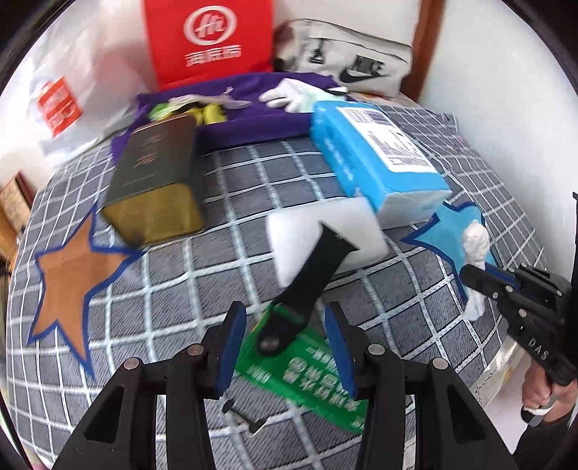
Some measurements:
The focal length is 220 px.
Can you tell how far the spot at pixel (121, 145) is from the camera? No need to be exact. 7in
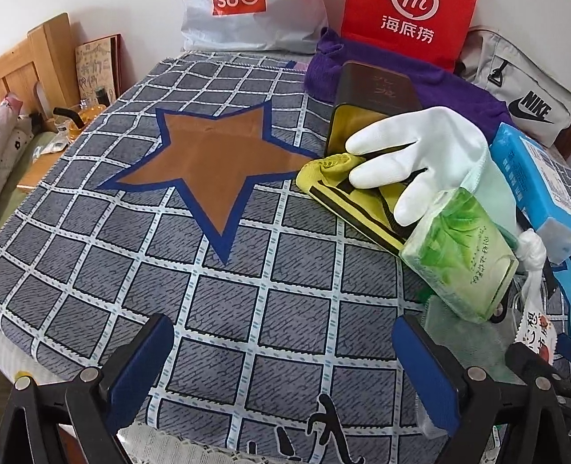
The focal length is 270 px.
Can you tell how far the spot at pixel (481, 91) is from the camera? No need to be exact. 15in
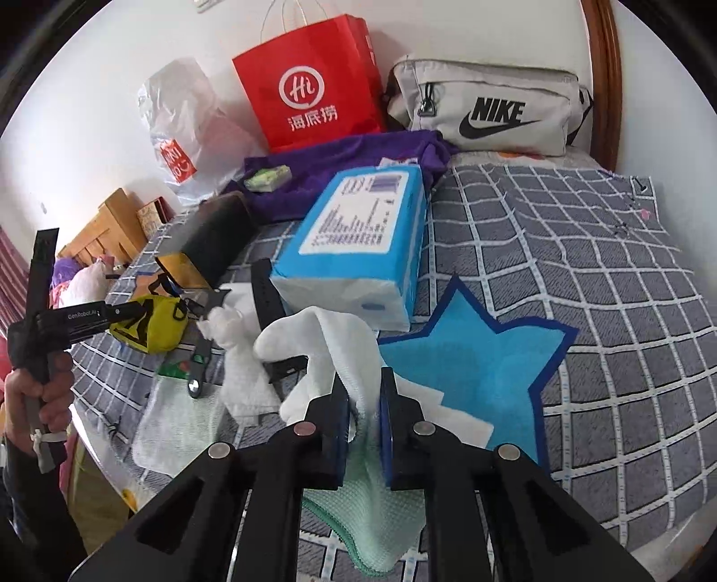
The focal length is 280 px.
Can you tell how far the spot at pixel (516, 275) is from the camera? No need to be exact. 8in
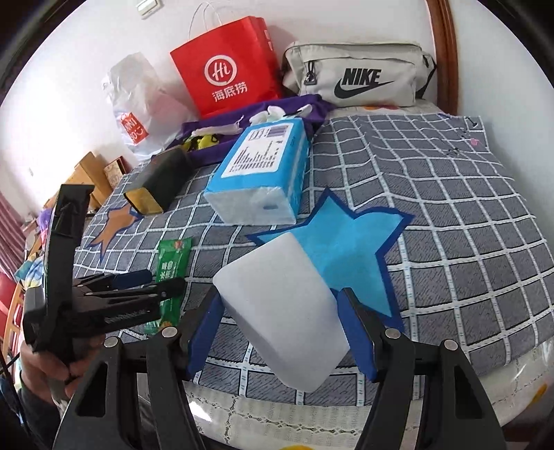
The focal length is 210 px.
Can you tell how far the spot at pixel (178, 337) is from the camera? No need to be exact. 3in
